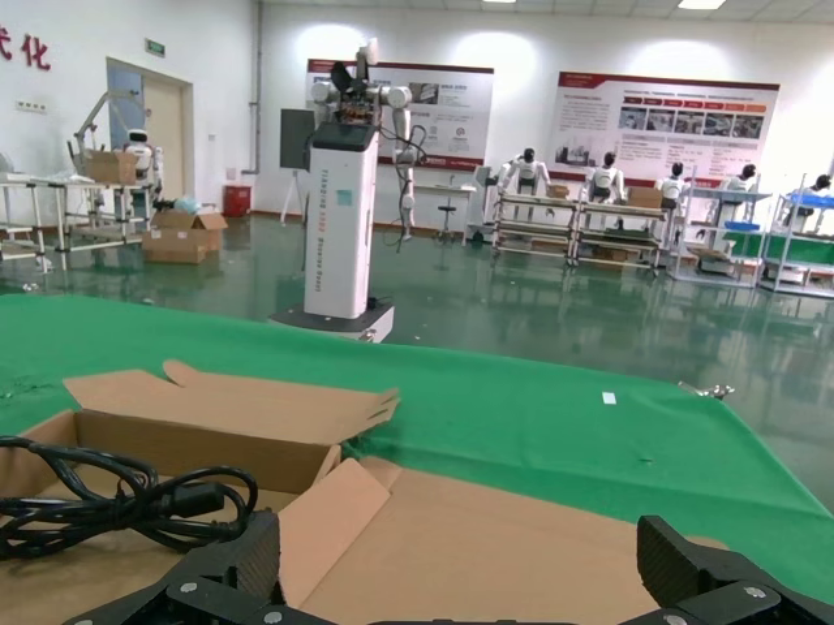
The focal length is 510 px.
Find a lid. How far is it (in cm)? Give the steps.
Position in the image: (267, 409)
Edges: (70, 378), (383, 421)
Span in the image = √((383 − 70)² + (421 − 378)²) = 316 px
Actual span ≈ 33.1 cm
Distance from the camera = focal length × actual span ÷ span in the image = 510 × 33.1 ÷ 316 = 53.4 cm
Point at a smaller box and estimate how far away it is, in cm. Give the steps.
Position in the image: (108, 168)
Edges: (111, 151), (111, 184)
Span in the image = 184 − 151 = 33 px
Actual span ≈ 29.4 cm
Distance from the camera = focal length × actual span ÷ span in the image = 510 × 29.4 ÷ 33 = 454.4 cm
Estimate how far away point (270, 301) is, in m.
3.847
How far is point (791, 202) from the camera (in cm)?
536.7
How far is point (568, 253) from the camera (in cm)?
611.1
